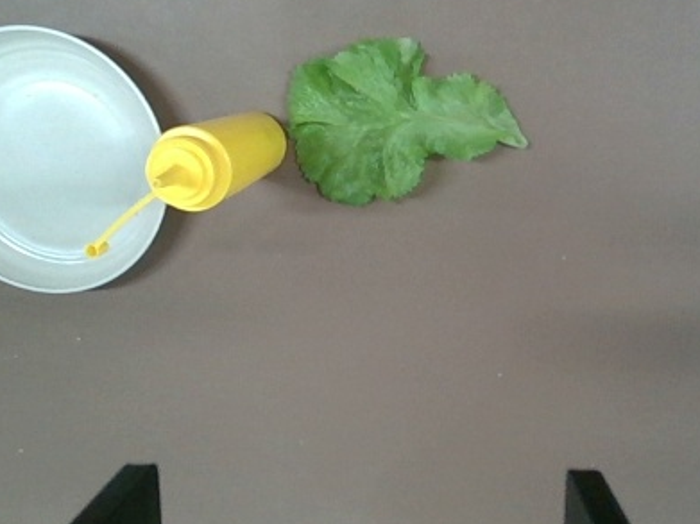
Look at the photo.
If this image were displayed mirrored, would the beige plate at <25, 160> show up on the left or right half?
right
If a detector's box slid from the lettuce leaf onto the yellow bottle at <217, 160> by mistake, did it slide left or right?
left
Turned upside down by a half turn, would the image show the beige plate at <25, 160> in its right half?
yes
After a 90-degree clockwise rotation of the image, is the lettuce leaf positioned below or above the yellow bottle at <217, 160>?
below
